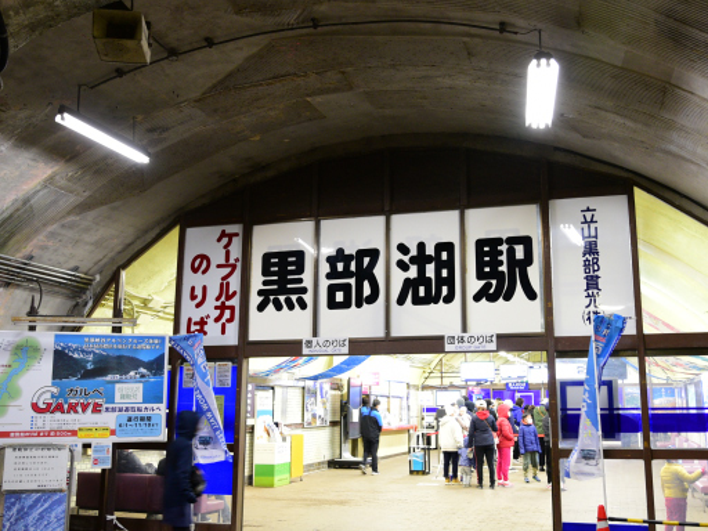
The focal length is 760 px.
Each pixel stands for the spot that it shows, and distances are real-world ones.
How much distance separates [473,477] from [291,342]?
7.42 meters

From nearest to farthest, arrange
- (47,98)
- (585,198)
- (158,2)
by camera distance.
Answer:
(158,2) < (47,98) < (585,198)

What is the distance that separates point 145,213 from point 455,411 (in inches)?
299

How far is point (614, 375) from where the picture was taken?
8.09 m

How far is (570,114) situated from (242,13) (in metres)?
3.31

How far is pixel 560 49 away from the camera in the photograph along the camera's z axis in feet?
20.3

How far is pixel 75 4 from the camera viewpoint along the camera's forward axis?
416 centimetres

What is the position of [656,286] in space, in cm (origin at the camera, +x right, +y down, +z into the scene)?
(333, 24, 821)

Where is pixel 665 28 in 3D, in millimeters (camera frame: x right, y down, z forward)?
(2123, -1615, 5028)

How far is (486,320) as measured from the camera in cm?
867

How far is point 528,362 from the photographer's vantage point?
22.4 meters

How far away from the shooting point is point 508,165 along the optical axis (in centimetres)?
898

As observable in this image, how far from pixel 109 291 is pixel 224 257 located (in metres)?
1.82

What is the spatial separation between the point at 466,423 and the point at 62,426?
8121 mm

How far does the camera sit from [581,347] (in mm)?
8206

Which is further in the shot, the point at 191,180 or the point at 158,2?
the point at 191,180

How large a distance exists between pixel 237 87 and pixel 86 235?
10.1 ft

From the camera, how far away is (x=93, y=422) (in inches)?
336

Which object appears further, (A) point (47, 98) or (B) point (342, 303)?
(B) point (342, 303)

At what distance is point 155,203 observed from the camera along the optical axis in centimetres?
972

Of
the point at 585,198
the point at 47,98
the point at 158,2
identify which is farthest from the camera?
the point at 585,198

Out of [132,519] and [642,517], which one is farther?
[132,519]

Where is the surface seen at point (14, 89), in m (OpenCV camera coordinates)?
(-3.02, -1.57, 6.93)
